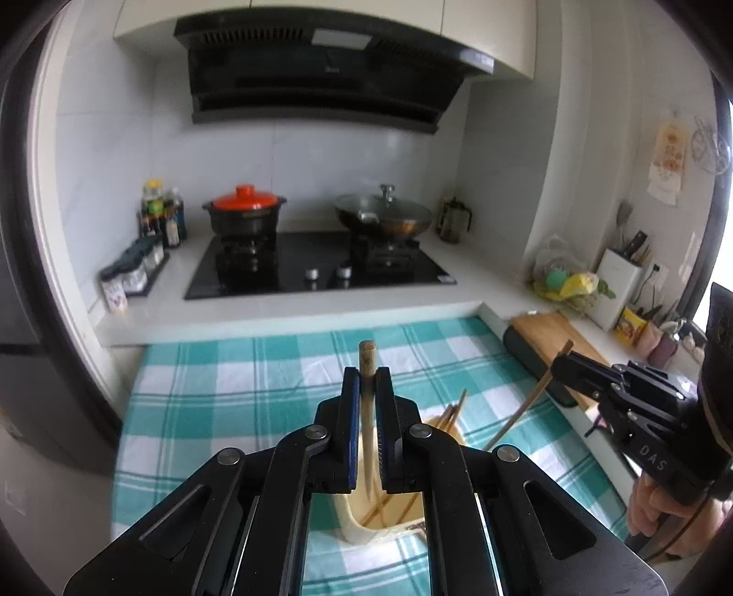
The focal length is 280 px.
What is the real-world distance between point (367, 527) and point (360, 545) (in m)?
0.032

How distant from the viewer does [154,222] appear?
73.2 centimetres

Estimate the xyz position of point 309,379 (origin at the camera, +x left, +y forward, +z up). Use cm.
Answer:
(10.6, 53.1, -14.7)

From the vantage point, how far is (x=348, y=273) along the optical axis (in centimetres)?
74.5

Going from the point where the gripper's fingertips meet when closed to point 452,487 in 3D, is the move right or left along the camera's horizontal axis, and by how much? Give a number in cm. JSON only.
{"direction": "right", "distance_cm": 2.1}

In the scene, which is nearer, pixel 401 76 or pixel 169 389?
pixel 169 389

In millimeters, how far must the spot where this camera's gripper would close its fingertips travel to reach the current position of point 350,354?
479

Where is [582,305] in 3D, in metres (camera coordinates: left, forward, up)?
(-0.714, 0.725, -0.005)

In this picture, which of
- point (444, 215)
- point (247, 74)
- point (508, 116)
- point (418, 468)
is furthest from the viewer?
point (444, 215)

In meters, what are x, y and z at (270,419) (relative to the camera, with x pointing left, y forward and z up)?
(0.162, 0.443, -0.200)

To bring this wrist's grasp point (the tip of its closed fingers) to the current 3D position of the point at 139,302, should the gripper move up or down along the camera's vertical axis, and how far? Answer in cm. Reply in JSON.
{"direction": "up", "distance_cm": 3.8}

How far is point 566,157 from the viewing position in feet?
2.179

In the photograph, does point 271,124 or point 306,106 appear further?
point 271,124

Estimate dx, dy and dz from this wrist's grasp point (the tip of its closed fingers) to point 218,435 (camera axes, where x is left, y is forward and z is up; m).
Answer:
(0.245, 0.263, -0.186)

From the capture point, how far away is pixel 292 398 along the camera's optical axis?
488 mm

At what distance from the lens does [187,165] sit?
0.796 metres

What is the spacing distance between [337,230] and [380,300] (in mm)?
486

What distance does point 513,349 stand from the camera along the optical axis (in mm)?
632

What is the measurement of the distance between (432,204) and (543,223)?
52.5 cm

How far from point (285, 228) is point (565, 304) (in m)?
1.065

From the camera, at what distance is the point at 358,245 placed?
2.968 ft

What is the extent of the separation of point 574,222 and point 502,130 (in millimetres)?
423

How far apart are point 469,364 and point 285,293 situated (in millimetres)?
469

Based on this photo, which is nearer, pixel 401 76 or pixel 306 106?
pixel 401 76

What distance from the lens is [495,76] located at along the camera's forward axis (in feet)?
2.329

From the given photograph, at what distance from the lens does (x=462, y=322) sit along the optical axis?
74.8 centimetres

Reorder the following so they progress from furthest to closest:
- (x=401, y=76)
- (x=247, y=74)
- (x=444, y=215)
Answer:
1. (x=444, y=215)
2. (x=401, y=76)
3. (x=247, y=74)
